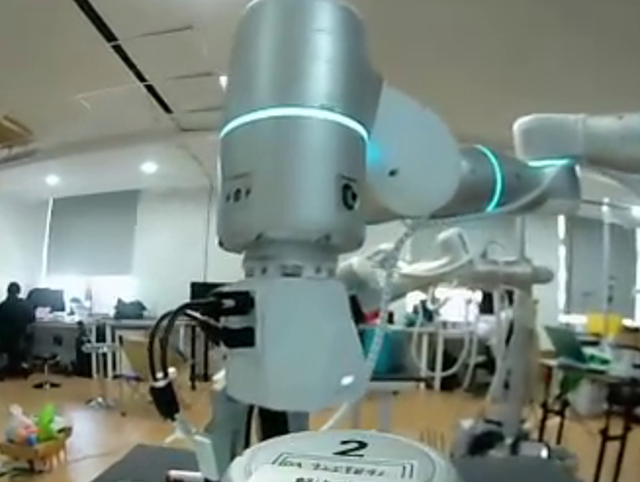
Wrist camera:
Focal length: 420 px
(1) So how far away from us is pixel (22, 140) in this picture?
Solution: 3.406 metres.
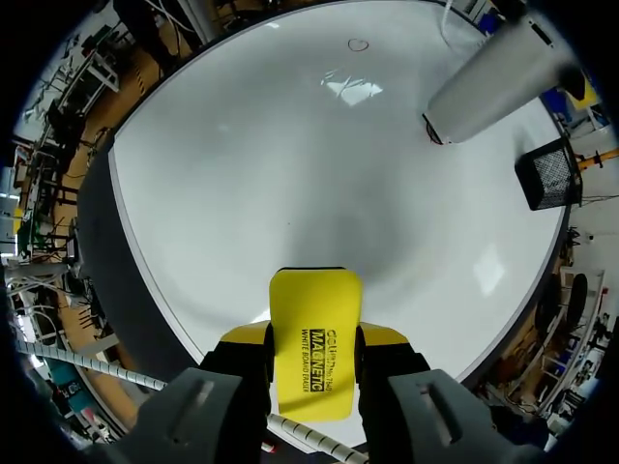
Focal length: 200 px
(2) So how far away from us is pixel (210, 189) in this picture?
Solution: 0.172 metres.
